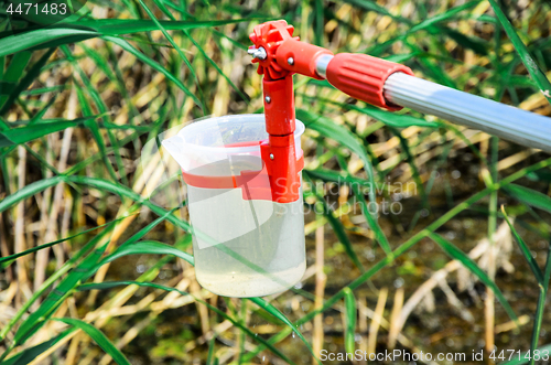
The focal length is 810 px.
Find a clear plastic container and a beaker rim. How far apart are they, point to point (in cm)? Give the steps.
Clear plastic container: at (238, 221), depth ≈ 71.8 cm
Beaker rim: at (229, 119), depth ≈ 75.2 cm
Offset in the image plane ≈ 9.3 cm
Depth offset = 75.2 - 71.8 = 3.4 cm
Total distance = √(offset in the image plane² + depth offset²) = √(9.3² + 3.4²) = 9.9 cm
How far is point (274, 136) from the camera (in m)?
0.667
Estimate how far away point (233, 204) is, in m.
0.710
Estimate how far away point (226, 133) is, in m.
0.760
